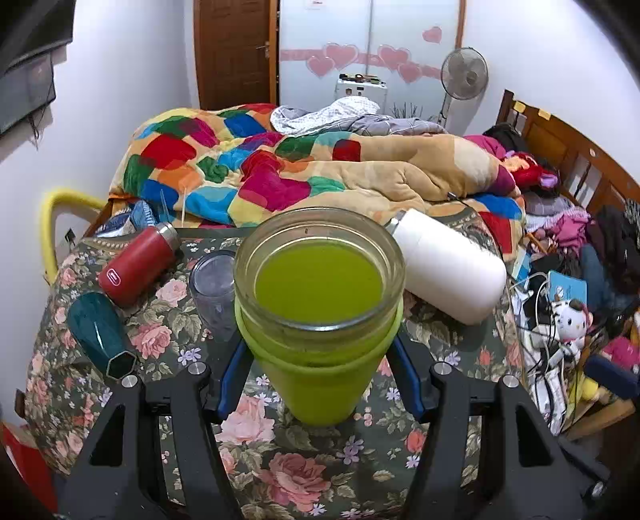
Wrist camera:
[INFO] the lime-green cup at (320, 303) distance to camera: 8 centimeters
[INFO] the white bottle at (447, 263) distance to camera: 22 centimeters
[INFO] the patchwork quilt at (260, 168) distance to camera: 56 centimeters
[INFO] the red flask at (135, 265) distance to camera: 24 centimeters
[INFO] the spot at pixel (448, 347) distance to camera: 23 centimeters
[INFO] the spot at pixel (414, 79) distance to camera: 158 centimeters
